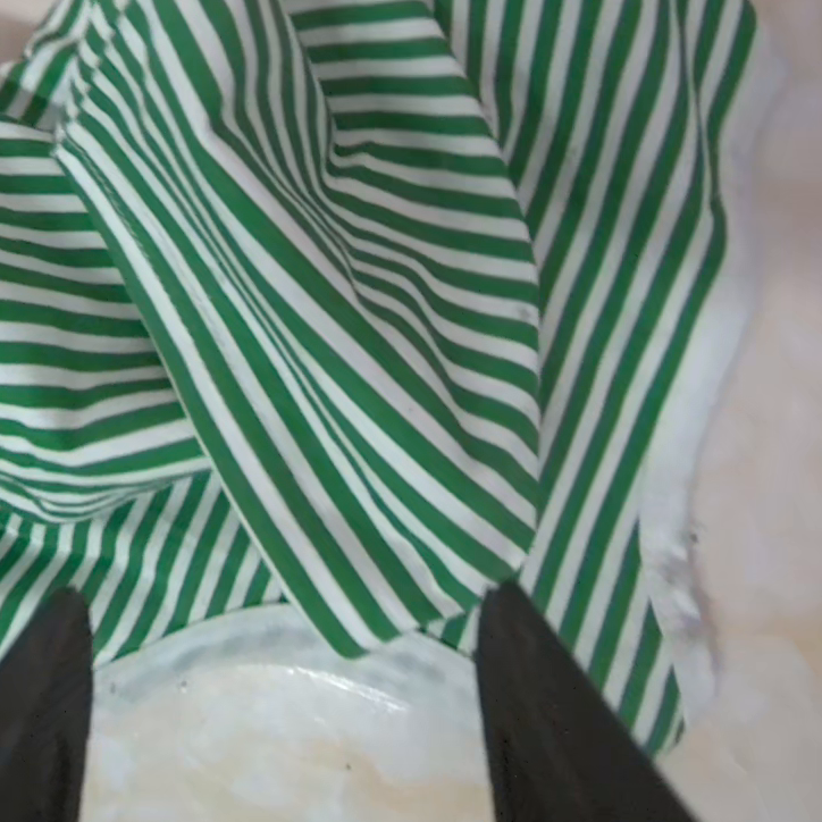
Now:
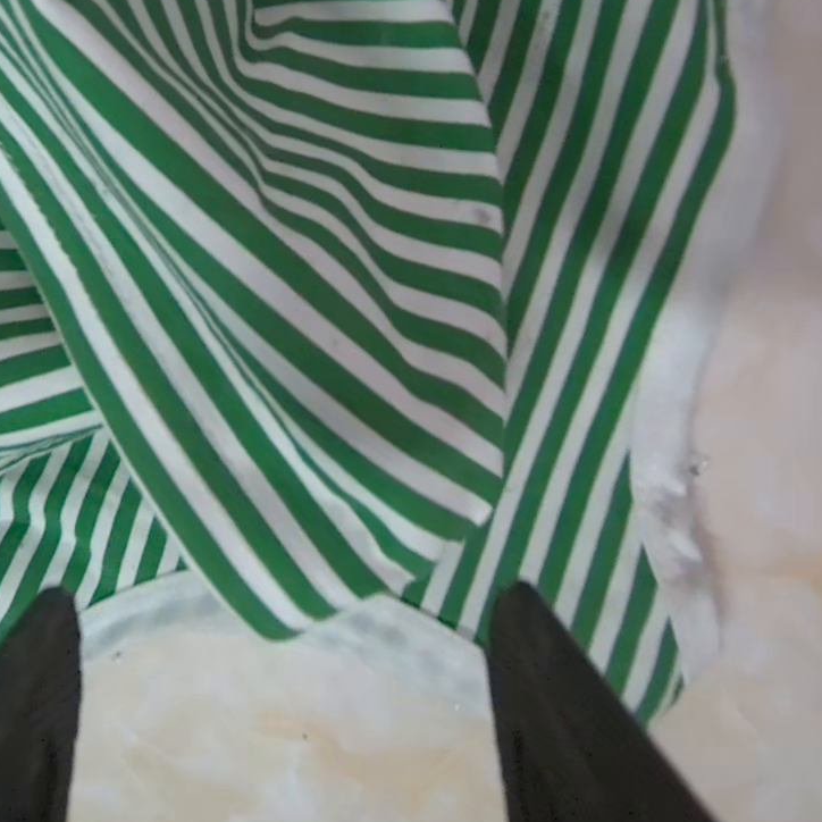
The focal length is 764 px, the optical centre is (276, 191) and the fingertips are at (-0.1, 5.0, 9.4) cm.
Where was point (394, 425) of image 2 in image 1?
[454, 479]
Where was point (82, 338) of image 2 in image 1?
[196, 396]
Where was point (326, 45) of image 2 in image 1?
[396, 166]
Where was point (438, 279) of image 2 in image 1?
[486, 362]
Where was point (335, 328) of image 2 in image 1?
[410, 397]
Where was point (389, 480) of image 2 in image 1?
[448, 524]
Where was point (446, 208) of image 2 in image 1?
[494, 305]
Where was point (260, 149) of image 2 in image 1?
[348, 250]
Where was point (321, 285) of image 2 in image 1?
[400, 362]
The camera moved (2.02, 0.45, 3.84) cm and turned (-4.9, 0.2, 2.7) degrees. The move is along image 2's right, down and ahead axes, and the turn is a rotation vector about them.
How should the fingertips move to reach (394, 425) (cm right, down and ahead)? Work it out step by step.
Match in image 1: (454, 479)
Lens distortion: small
Corrected for the turn = (454, 479) rotated by (4.9, -0.2, -2.7) degrees = (458, 398)
Parallax in x = 458 − 394 = 64 px
Pixels from centre = 458 − 276 = 182 px
Depth = (focal length × move right − pixels from centre × move ahead) ÷ parallax = (764 × 2.02 − 182 × 3.84) ÷ 64 = (1543.28 − 698.88) ÷ 64 = 844.4 ÷ 64 = 13.2 cm
Right of the camera ≈ 2.0 cm
Down from the camera ≈ 3.8 cm
From the fingertips = (right, down, depth) − fingertips = (2.0, 3.8, 13.2) − (-0.1, 5.0, 9.4) = (2.1, -1.2, 3.8) cm
Would closing now pinch that exact spot? no
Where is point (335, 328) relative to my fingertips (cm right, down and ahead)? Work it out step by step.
Match in image 1: (410, 397)
Lens distortion: small
Corrected for the turn = (410, 397) rotated by (4.9, -0.2, -2.7) degrees = (413, 322)
Parallax in x = 413 − 335 = 78 px
Pixels from centre = 413 − 276 = 137 px
Depth = (focal length × move right − pixels from centre × move ahead) ÷ parallax = (764 × 2.02 − 137 × 3.84) ÷ 78 = (1543.28 − 526.08) ÷ 78 = 1017.2 ÷ 78 = 13.0 cm
Right of the camera = (x − centre x) × depth ÷ focal length = (335 − 276) × 13.0 ÷ 764 = 1.0 cm
Down from the camera = (y − centre y) × depth ÷ focal length = (328 − 191) × 13.0 ÷ 764 = 2.3 cm
From the fingertips = (right, down, depth) − fingertips = (1.0, 2.3, 13.0) − (-0.1, 5.0, 9.4) = (1.1, -2.7, 3.6) cm
Would closing now pinch that exact spot? no
